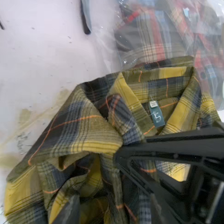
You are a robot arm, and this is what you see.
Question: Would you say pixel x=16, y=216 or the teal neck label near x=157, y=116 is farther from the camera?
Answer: The teal neck label near x=157, y=116

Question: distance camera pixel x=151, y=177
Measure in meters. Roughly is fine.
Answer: 0.12 meters

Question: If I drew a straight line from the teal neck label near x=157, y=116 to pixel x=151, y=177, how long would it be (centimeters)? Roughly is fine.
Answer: 11 centimeters

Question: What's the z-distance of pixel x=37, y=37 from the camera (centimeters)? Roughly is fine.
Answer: 22 centimeters

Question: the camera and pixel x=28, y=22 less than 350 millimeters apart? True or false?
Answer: True

